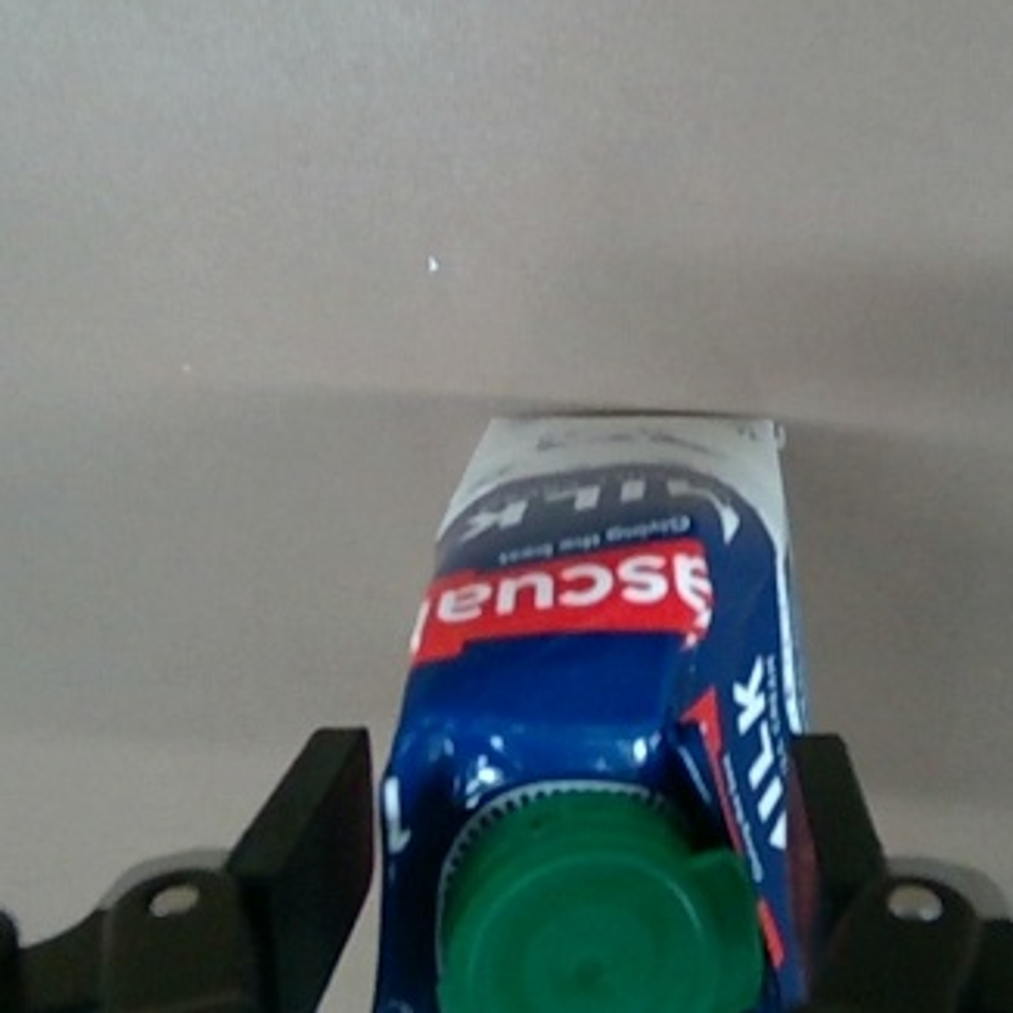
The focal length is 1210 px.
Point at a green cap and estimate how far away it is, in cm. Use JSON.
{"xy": [595, 936], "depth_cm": 13.0}
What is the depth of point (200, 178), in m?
0.309
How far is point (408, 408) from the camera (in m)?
0.319
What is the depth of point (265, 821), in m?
0.133
